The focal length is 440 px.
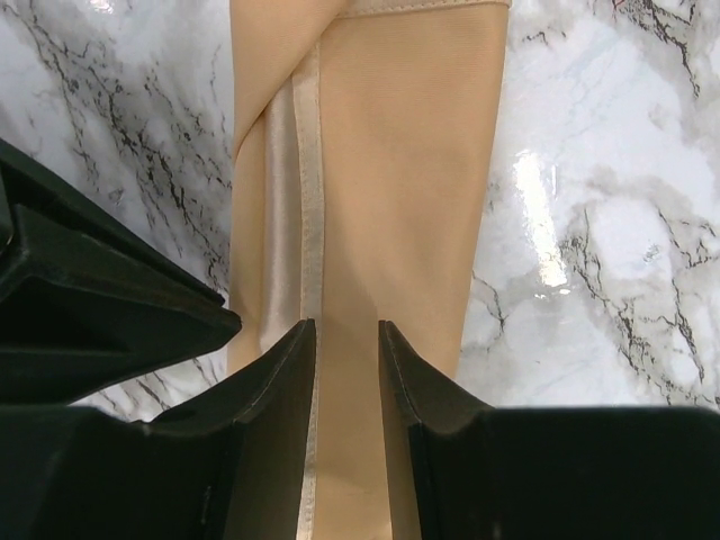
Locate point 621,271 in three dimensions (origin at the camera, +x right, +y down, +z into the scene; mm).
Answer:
(101, -1, 171)

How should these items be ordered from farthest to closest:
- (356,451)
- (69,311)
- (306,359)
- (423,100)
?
(356,451) > (423,100) > (306,359) > (69,311)

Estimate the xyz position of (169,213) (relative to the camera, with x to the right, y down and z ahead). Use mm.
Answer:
(-76, -24, 173)

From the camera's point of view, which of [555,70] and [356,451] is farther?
[356,451]

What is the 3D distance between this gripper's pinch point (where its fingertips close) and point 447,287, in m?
0.04

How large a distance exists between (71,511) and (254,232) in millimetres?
139

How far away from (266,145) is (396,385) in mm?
105

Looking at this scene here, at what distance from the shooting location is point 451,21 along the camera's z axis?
5.77 inches

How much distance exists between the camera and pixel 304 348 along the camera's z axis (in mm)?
120

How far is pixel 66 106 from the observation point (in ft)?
0.54

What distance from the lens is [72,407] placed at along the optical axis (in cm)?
3.4

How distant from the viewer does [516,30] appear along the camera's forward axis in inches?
5.92

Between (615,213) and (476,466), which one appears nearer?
(476,466)

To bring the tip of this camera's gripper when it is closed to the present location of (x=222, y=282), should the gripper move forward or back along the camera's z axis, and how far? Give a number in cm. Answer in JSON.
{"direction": "forward", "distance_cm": 3.0}

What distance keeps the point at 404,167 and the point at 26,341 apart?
122 mm

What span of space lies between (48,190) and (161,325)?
45 mm

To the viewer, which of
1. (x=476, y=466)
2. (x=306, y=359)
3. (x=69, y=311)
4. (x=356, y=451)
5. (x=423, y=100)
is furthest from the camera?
(x=356, y=451)

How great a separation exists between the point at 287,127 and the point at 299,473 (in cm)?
11.2

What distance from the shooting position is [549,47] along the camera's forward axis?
15.1 cm

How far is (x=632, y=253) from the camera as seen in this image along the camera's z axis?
168mm

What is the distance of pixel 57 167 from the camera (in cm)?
17.0

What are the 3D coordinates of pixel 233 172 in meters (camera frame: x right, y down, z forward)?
(-0.049, -0.039, 0.167)

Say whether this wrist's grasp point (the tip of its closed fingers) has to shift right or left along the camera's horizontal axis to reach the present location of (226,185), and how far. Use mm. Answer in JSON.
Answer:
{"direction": "left", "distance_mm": 46}

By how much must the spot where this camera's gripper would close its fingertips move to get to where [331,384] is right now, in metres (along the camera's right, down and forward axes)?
(-0.006, 0.024, 0.026)

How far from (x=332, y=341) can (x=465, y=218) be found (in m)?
0.07

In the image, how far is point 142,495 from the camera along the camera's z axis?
4.2 centimetres

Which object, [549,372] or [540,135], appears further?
[549,372]
